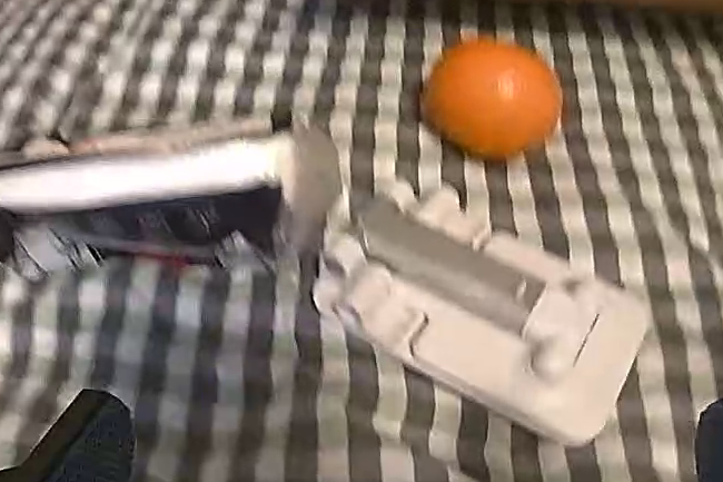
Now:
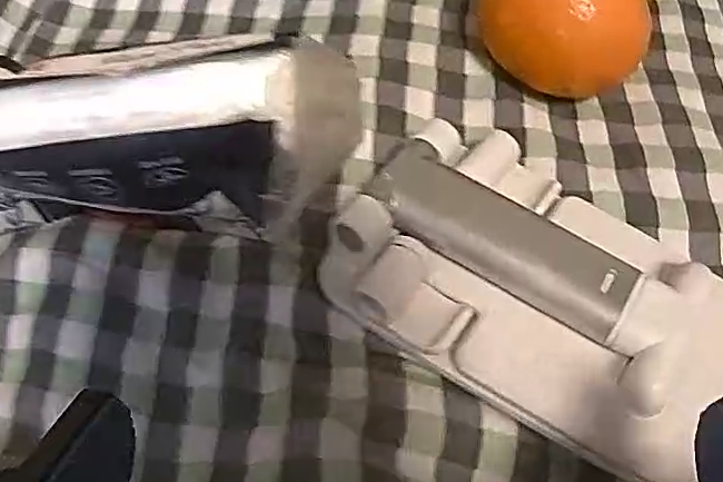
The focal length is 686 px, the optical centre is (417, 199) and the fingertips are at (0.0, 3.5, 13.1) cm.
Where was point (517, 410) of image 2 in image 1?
[461, 386]
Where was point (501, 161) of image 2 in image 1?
[446, 209]
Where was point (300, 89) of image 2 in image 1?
[298, 161]
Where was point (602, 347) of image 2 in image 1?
[521, 339]
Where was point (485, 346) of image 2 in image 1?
[436, 341]
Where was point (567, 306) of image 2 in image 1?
[496, 311]
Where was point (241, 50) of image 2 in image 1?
[255, 134]
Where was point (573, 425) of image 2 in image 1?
[503, 396]
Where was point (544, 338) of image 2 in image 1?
[479, 335]
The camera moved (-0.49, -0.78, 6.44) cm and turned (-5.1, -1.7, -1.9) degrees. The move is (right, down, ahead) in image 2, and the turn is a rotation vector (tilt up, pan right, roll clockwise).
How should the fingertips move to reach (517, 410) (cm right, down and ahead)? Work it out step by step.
Match in image 1: (461, 386)
Lens distortion: small
Corrected for the turn = (461, 386) rotated by (5.1, 1.7, 1.9) degrees = (475, 324)
Parallax in y = 324 - 410 = -86 px
Pixels from centre = 324 - 199 = 125 px
Depth = (focal length * move down - pixels from centre * move ahead) / parallax = (686 * (-0.78) - 125 * 6.44) / (-86) = (-535.08 - 805) / (-86) = -1340.08 / (-86) = 15.6 cm
Right of the camera ~ 2.4 cm
Down from the camera ~ 5.0 cm
Offset = (right, down, depth) - fingertips = (2.4, 5.0, 15.6) - (0.0, 3.5, 13.1) = (2.4, 1.5, 2.5) cm
Is that point where the fingertips would close? no
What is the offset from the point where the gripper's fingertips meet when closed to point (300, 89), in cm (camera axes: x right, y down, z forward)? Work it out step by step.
Match in image 1: (298, 161)
Lens distortion: small
Corrected for the turn = (298, 161) rotated by (5.1, 1.7, 1.9) degrees = (320, 96)
Parallax in x = 320 - 300 = 20 px
Pixels from centre = 320 - 417 = -97 px
Depth = (focal length * move right - pixels from centre * move ahead) / parallax = (686 * (-0.49) - (-97) * 6.44) / 20 = (-336.14 - (-624.68)) / 20 = 288.54 / 20 = 14.4 cm
Right of the camera = (x - centre x) * depth / focal length = (300 - 417) * 14.4 / 686 = -2.5 cm
Down from the camera = (y - centre y) * depth / focal length = (89 - 199) * 14.4 / 686 = -2.3 cm
Offset = (right, down, depth) - fingertips = (-2.5, -2.3, 14.4) - (0.0, 3.5, 13.1) = (-2.5, -5.8, 1.3) cm
Is that point where the fingertips would close? no
